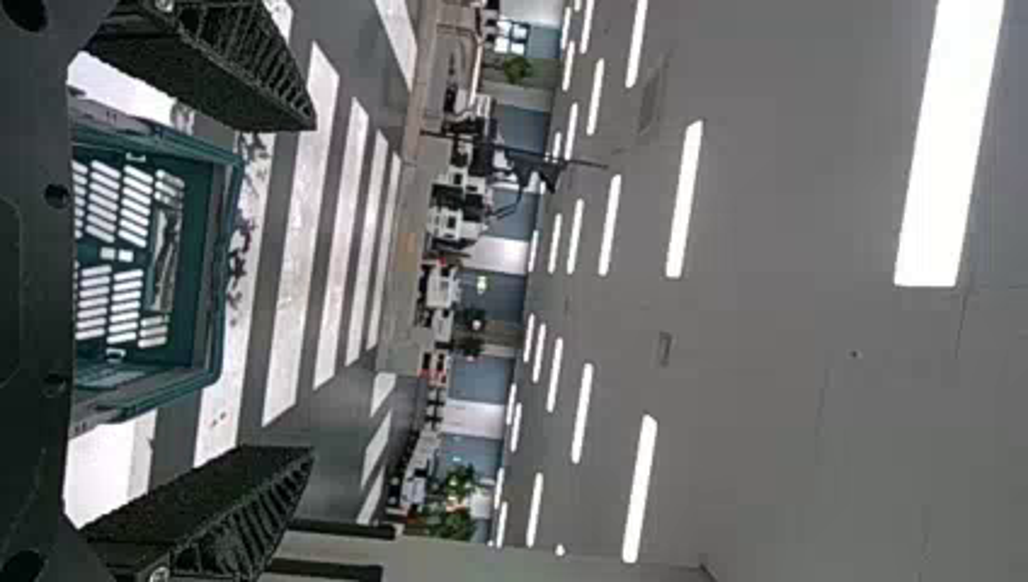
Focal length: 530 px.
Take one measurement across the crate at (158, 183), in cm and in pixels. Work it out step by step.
Real span ≈ 19.9 cm
Edge pixels: (156, 124), (158, 405)
Apparent span = sqrt((158 - 156)^2 + (405 - 124)^2) = 281 px
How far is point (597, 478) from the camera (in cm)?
558.6
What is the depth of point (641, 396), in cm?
466.6
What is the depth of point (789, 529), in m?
2.394
